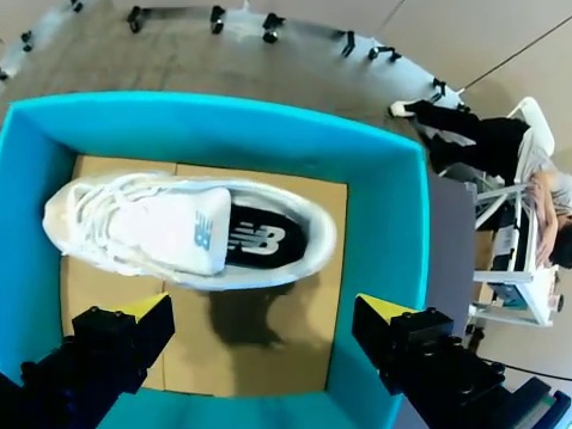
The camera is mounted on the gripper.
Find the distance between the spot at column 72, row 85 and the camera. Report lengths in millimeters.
~871 millimeters.
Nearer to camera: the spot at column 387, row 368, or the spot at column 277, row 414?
The spot at column 387, row 368.
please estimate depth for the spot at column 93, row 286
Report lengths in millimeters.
~223 millimeters.
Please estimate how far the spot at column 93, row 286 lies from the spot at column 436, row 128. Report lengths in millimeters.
~1632 millimeters.
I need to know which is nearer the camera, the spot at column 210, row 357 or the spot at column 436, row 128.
The spot at column 210, row 357.
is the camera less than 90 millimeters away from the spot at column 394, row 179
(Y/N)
N.
